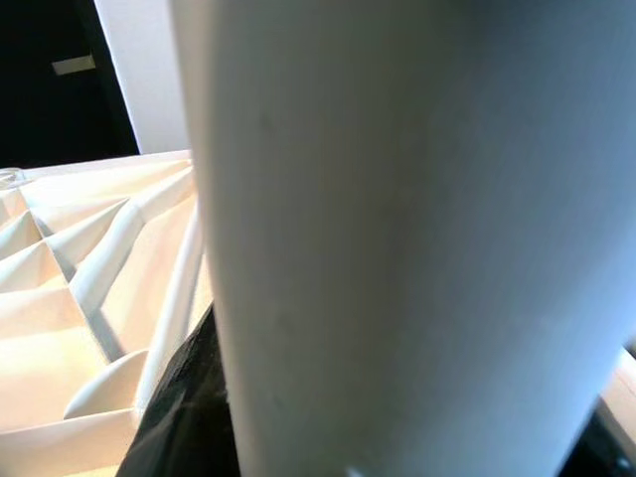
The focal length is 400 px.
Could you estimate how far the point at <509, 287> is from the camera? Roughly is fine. 5 cm
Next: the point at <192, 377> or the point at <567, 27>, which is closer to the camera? the point at <567, 27>
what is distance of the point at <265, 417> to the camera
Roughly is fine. 6 cm
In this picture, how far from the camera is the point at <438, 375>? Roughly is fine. 6 cm
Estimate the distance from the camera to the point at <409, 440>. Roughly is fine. 6 cm
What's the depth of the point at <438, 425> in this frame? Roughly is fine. 6 cm
